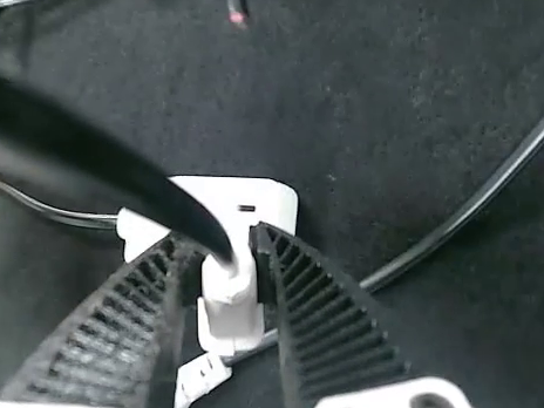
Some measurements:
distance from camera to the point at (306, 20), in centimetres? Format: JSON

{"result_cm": 16.8}

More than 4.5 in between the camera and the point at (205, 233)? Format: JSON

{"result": false}

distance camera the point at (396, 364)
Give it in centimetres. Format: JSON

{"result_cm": 8.9}

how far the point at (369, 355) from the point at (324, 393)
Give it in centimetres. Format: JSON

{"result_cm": 1.1}

